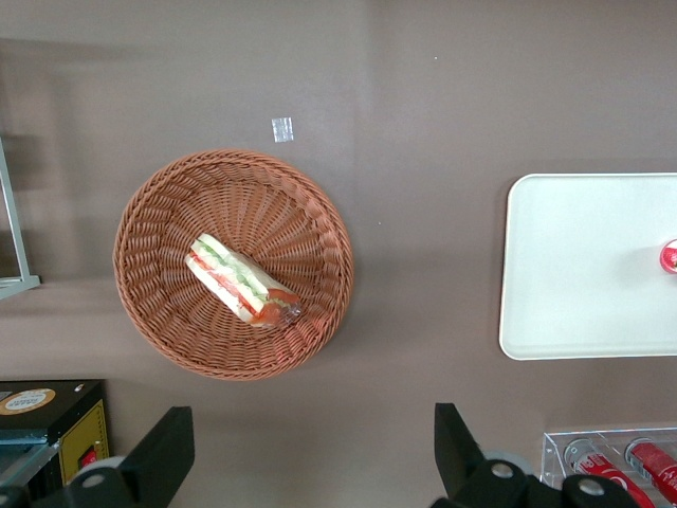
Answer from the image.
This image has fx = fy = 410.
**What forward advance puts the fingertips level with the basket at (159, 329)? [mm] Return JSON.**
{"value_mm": 359}

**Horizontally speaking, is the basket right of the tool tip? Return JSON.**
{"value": false}

